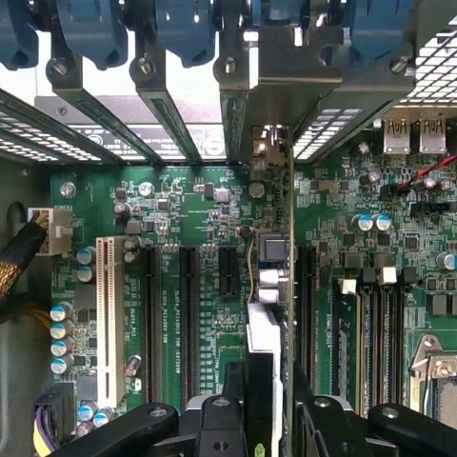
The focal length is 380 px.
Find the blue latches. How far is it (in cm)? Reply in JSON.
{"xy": [92, 29], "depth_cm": 7.7}
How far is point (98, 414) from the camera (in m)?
0.195
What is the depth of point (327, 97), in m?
0.095
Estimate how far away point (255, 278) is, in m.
0.199
